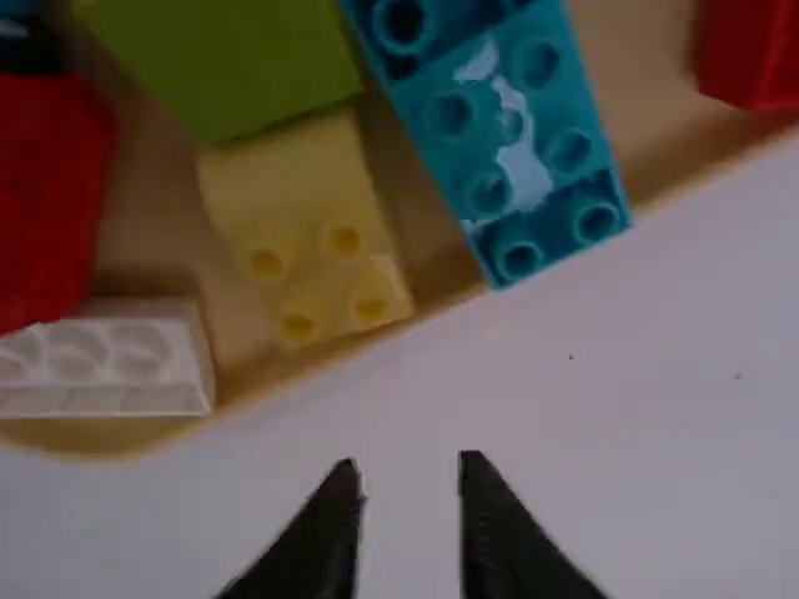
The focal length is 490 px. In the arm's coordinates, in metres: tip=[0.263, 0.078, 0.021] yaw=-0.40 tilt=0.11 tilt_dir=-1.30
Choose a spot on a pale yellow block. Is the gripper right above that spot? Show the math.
Pale yellow block: at (307, 237)
Where the gripper would land: (400, 332)
Gap right in the image ≈ -0.019 m
Gap up in the image ≈ 0.040 m
Image right, in the arm's axes = (cos(yaw), sin(yaw)) = (cos(-0.40), sin(-0.40)) = (0.921, -0.389)
Image up, in the arm's axes = (-sin(yaw), cos(yaw)) = (0.389, 0.921)
Move = gap right * image right + gap up * image up = -0.019 * (0.921, -0.389) + 0.040 * (0.389, 0.921) = (-0.002, 0.044) m
New position = tip + move = (0.263, 0.078) + (-0.002, 0.044) = (0.261, 0.122) m
Length of the move = sqrt((-0.002)^2 + 0.044^2) = 0.044 m
Lined up (within 0.02 m)? 0.044 >= 0.02, so no
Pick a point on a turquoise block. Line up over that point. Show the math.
Turquoise block: at (499, 136)
Where the gripper would land: (400, 332)
Gap right in the image ≈ 0.018 m
Gap up in the image ≈ 0.058 m
Image right, in the arm's axes = (cos(yaw), sin(yaw)) = (cos(-0.40), sin(-0.40)) = (0.921, -0.389)
Image up, in the arm's axes = (-sin(yaw), cos(yaw)) = (0.389, 0.921)
Move = gap right * image right + gap up * image up = 0.018 * (0.921, -0.389) + 0.058 * (0.389, 0.921) = (0.039, 0.046) m
New position = tip + move = (0.263, 0.078) + (0.039, 0.046) = (0.302, 0.124) m
Length of the move = sqrt(0.039^2 + 0.046^2) = 0.060 m
Lined up before the move (within 0.02 m)? 0.060 >= 0.02, so no
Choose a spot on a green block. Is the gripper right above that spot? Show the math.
Green block: at (225, 63)
Where the gripper would land: (400, 332)
Gap right in the image ≈ -0.027 m
Gap up in the image ≈ 0.072 m
Image right, in the arm's axes = (cos(yaw), sin(yaw)) = (cos(-0.40), sin(-0.40)) = (0.921, -0.389)
Image up, in the arm's axes = (-sin(yaw), cos(yaw)) = (0.389, 0.921)
Move = gap right * image right + gap up * image up = -0.027 * (0.921, -0.389) + 0.072 * (0.389, 0.921) = (0.003, 0.077) m
New position = tip + move = (0.263, 0.078) + (0.003, 0.077) = (0.266, 0.155) m
Length of the move = sqrt(0.003^2 + 0.077^2) = 0.077 m
Lined up (within 0.02 m)? 0.077 >= 0.02, so no
